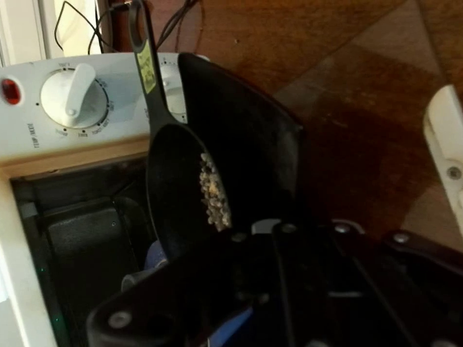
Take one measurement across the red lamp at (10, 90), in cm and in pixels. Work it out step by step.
True size ≈ 1.6 cm
Edges: (8, 78), (13, 104)
Size in pixels = √((13 - 8)² + (104 - 78)²) = 26 px
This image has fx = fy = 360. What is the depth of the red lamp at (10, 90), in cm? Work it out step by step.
Depth = focal length · true size / size in pixels = 360 · 1.6 / 26 = 22.2 cm
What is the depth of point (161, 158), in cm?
22.1
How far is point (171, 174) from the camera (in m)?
0.225
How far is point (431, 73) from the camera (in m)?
0.188
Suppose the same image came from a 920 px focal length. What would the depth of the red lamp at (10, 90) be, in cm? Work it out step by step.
Depth = focal length · true size / size in pixels = 920 · 1.6 / 26 = 56.6 cm
